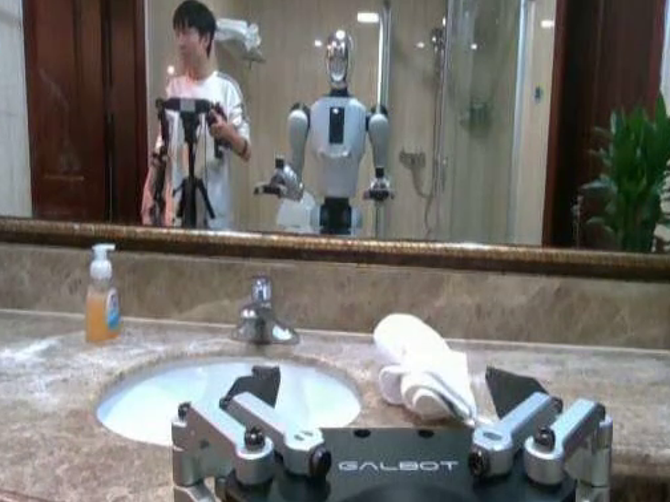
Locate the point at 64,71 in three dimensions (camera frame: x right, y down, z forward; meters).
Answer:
(-1.399, -0.705, 2.308)

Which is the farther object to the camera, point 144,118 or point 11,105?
point 144,118

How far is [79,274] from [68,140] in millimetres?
1586

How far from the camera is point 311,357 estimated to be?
0.90 metres

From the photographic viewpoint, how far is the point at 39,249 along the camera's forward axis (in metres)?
1.07

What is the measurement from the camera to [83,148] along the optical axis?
2.35 metres

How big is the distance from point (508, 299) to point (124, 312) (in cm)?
90.9

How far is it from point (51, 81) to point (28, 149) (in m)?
0.81

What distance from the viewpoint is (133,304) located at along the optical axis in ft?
3.49

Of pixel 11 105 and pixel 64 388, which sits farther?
pixel 11 105

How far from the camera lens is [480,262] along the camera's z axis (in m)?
0.95

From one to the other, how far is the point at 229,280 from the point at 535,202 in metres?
1.76

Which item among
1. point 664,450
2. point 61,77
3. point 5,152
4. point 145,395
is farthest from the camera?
point 61,77

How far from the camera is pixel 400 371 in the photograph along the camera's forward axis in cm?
71.3

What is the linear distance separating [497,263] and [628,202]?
1.138 ft

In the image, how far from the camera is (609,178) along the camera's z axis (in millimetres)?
985

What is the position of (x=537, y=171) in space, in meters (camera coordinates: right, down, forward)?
(1.069, -0.313, 2.162)

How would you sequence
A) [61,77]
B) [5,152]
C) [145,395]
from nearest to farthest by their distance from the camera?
1. [145,395]
2. [5,152]
3. [61,77]

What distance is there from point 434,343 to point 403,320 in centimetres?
6.6

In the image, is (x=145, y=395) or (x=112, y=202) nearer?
(x=145, y=395)

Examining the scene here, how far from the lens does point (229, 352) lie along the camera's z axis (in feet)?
3.04

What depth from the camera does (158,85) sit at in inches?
91.34

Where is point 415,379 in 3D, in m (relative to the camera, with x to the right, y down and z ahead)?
(0.131, 0.151, 0.679)
